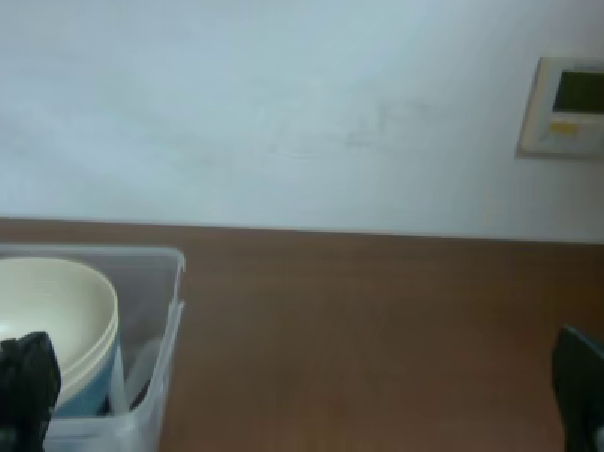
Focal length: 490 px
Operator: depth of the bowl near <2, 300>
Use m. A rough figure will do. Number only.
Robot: 0.40
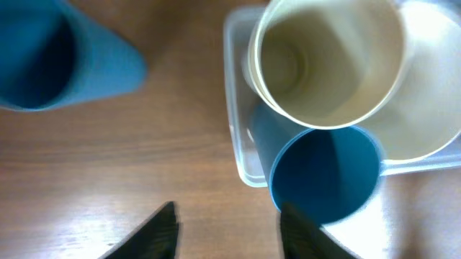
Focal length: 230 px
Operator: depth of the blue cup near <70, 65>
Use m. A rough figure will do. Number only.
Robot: 0.28
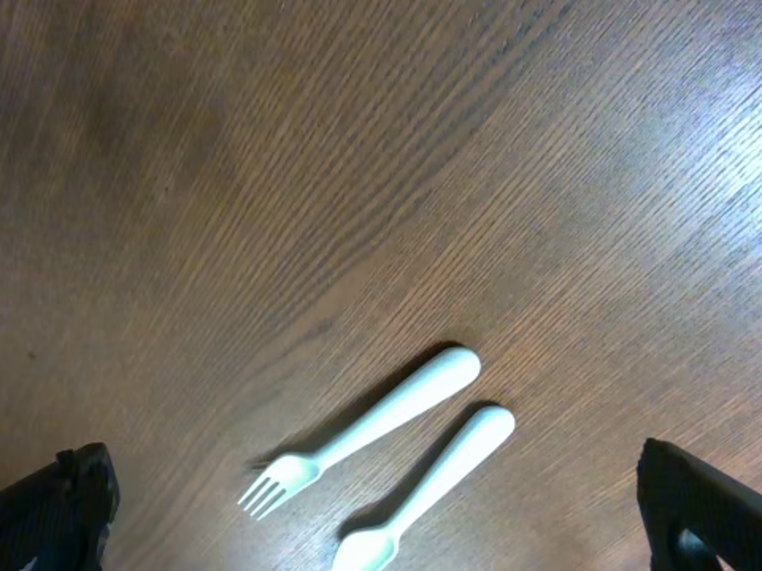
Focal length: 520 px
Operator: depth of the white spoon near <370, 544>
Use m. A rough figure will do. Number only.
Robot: 0.31
